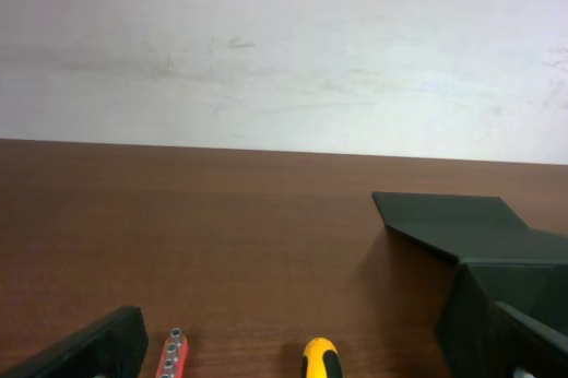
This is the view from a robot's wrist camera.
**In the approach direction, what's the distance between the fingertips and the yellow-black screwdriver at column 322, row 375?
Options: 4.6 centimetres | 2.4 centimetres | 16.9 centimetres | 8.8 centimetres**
8.8 centimetres

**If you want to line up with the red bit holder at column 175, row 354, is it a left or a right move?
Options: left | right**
left

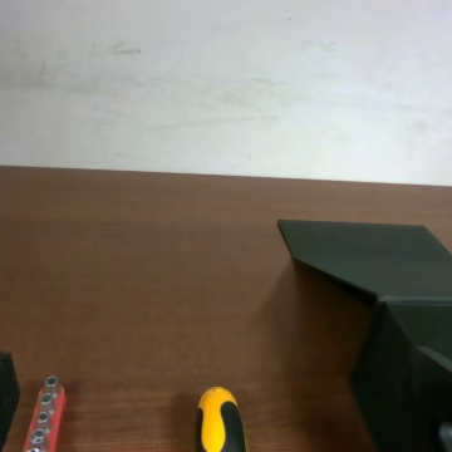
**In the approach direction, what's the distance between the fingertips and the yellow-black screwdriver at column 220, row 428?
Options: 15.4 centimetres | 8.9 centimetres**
8.9 centimetres

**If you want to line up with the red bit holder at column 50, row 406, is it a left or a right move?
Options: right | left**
left

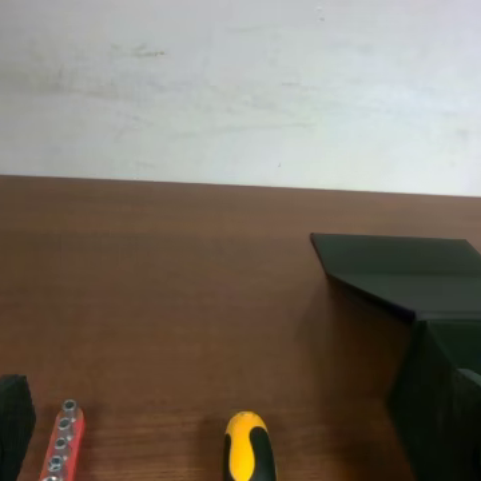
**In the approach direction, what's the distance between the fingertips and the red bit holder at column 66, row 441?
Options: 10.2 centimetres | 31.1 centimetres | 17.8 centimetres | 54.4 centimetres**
10.2 centimetres

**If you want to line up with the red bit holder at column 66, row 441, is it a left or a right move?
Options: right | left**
left

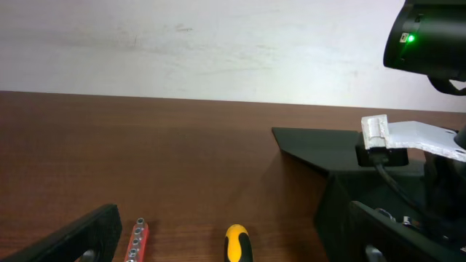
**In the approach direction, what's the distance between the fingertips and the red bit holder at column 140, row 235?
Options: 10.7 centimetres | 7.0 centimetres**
10.7 centimetres

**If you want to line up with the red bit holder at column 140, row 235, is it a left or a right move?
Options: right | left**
left

